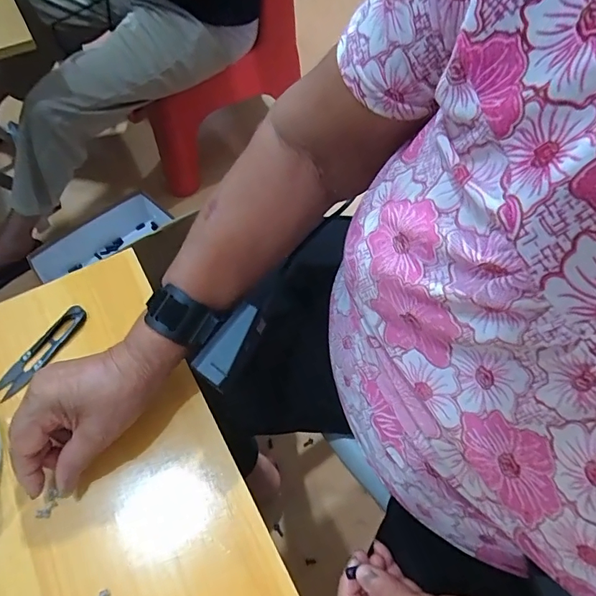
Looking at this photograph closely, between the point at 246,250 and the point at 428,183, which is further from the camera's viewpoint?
the point at 246,250

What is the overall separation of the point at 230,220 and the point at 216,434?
0.182 m

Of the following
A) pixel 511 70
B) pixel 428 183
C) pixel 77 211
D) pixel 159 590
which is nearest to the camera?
pixel 511 70

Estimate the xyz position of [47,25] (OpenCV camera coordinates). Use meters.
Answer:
(-0.532, -0.579, 0.943)

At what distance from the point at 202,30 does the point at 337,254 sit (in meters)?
0.658

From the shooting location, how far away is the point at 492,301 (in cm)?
21.1

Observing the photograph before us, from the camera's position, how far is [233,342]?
13.91 inches

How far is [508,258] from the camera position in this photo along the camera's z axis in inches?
7.89

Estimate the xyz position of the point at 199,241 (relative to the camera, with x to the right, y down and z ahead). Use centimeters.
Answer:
(-7.8, -4.4, 35.4)

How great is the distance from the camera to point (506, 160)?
0.207 meters

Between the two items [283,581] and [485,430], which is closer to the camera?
[485,430]

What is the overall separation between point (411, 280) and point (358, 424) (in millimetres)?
184

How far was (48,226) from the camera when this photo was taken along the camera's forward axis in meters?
1.084

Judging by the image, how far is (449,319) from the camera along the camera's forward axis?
0.239 metres

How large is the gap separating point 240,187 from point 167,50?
666mm

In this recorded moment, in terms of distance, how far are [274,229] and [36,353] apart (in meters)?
0.250

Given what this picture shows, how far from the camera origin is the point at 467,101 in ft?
0.689

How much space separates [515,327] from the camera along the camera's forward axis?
0.695ft

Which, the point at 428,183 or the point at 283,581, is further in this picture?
the point at 283,581

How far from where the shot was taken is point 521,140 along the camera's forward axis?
0.649 ft

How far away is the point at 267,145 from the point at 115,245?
2.815ft

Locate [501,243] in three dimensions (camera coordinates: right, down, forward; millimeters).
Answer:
(89, -24, 203)

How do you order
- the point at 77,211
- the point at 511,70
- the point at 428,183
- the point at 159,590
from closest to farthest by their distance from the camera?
the point at 511,70 < the point at 428,183 < the point at 159,590 < the point at 77,211
